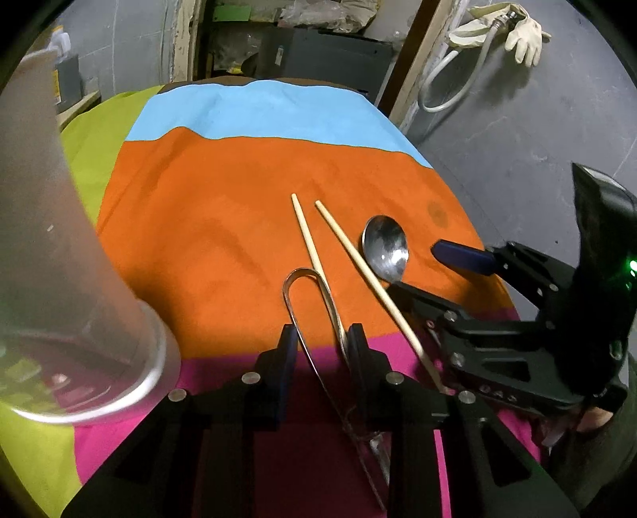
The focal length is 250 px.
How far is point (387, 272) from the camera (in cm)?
15.6
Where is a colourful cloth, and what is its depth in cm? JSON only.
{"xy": [207, 215], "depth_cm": 14.5}
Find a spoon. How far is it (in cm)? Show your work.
Position in the image: (385, 248)
Edges: (379, 215), (390, 282)
Size in the image = sqrt((390 - 379)^2 + (282 - 215)^2) = 68 px
Real size: about 4.6 cm
Distance = focal length * real size / size in the image = 250 * 4.6 / 68 = 16.9 cm
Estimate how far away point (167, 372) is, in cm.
8.5
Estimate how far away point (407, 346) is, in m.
0.133
